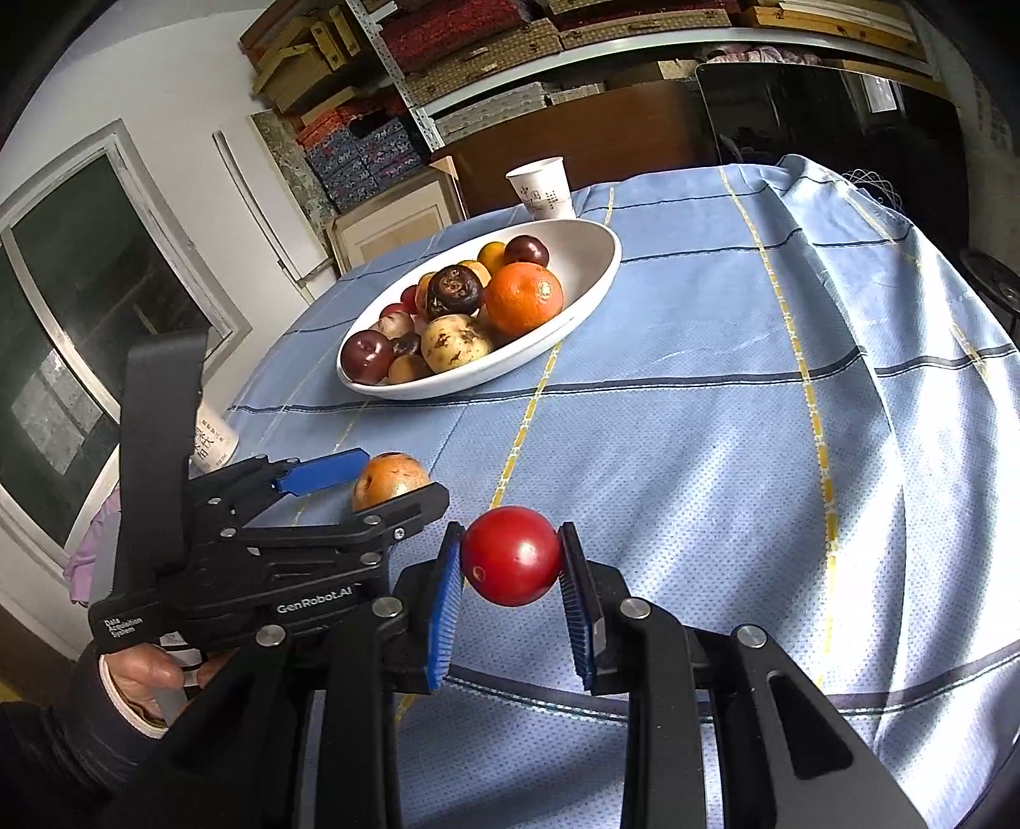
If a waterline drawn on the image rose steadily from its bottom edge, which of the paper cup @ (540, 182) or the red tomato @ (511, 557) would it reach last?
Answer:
The paper cup
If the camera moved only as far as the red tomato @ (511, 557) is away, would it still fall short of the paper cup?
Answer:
Yes
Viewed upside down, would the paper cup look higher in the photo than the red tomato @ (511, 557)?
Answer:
No
